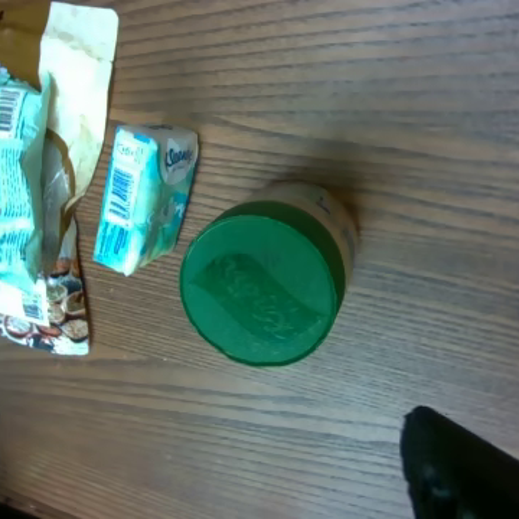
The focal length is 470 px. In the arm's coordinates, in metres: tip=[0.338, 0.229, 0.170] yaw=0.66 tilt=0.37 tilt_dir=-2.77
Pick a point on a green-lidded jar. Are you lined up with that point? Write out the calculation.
Green-lidded jar: pixel (267, 264)
Going straight down, the gripper lands at: (296, 276)
Offset right in the image: about -0.011 m
Offset up in the image: about 0.004 m
Image right, in the arm's axes = (cos(yaw), sin(yaw)) = (cos(0.66), sin(0.66)) = (0.790, 0.613)
Image up, in the arm's axes = (-sin(yaw), cos(yaw)) = (-0.613, 0.790)
Move = offset right * image right + offset up * image up = -0.011 * (0.790, 0.613) + 0.004 * (-0.613, 0.790) = (-0.011, -0.004) m
New position = tip + move = (0.338, 0.229) + (-0.011, -0.004) = (0.327, 0.225) m
Distance to move = sqrt((-0.011)^2 + (-0.004)^2) = 0.012 m
Lined up (within 0.02 m)? 0.012 < 0.02, so yes
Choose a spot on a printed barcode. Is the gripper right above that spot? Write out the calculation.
Printed barcode: pixel (7, 94)
Going straight down, the gripper lands at: (296, 276)
Offset right in the image: about -0.178 m
Offset up in the image: about 0.066 m
Image right, in the arm's axes = (cos(yaw), sin(yaw)) = (cos(0.66), sin(0.66)) = (0.790, 0.613)
Image up, in the arm's axes = (-sin(yaw), cos(yaw)) = (-0.613, 0.790)
Move = offset right * image right + offset up * image up = -0.178 * (0.790, 0.613) + 0.066 * (-0.613, 0.790) = (-0.181, -0.057) m
New position = tip + move = (0.338, 0.229) + (-0.181, -0.057) = (0.157, 0.172) m
Distance to move = sqrt((-0.181)^2 + (-0.057)^2) = 0.190 m
Lined up (within 0.02 m)? 0.190 >= 0.02, so no
